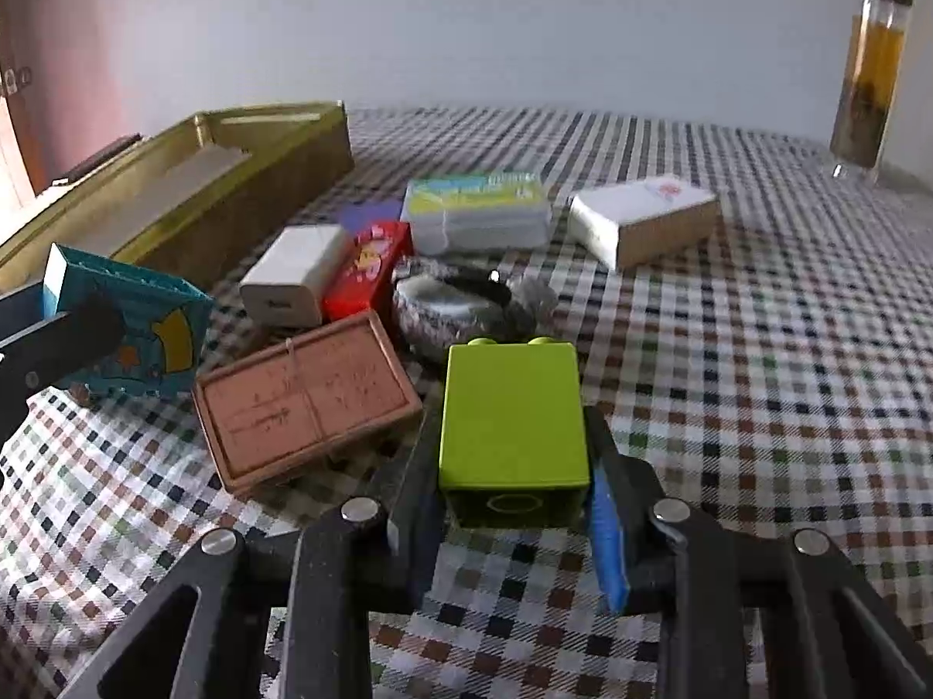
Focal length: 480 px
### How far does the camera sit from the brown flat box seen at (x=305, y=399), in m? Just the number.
0.142

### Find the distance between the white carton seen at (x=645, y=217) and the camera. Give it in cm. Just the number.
22.9

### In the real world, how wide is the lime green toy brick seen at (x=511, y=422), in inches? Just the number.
1.2

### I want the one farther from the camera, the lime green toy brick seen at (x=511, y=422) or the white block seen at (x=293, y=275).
white block

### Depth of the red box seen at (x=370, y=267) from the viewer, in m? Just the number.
0.188

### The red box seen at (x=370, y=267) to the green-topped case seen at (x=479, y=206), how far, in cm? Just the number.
7.3

